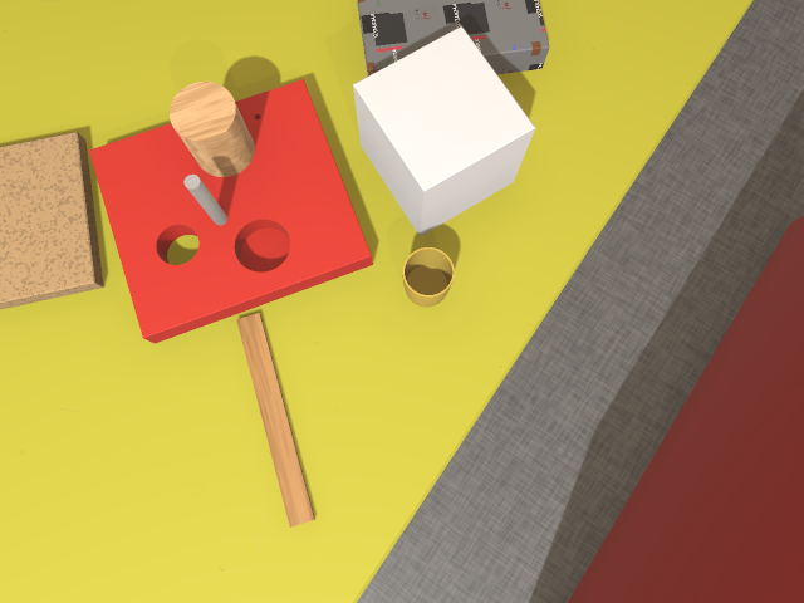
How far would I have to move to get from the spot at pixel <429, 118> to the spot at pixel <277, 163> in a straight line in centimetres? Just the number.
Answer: 10.8
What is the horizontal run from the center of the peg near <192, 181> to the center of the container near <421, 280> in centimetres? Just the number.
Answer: 13.3
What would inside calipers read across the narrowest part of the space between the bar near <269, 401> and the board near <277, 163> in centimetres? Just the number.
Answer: 0.4
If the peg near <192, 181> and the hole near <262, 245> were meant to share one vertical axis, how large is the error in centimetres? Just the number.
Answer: 3.2
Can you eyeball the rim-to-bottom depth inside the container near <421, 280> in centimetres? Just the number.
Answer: 2.9
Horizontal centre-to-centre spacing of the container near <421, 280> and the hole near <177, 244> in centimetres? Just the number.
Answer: 15.4
